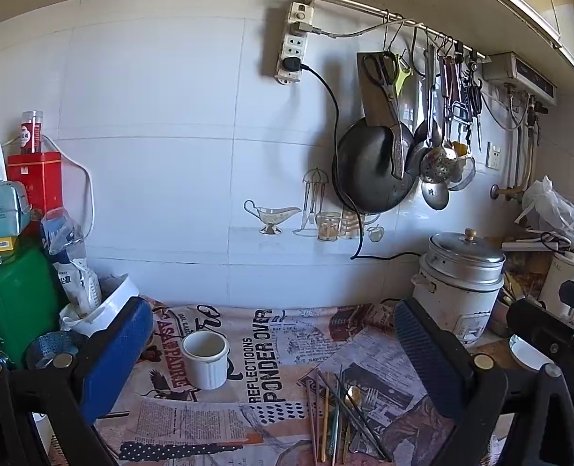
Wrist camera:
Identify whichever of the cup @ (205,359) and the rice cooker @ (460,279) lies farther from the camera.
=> The rice cooker
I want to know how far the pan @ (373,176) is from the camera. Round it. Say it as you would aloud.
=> Sixty-two centimetres
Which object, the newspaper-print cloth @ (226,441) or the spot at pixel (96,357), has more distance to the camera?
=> The newspaper-print cloth @ (226,441)
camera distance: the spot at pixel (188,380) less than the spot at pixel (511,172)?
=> Yes
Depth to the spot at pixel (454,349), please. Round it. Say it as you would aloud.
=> Eight centimetres
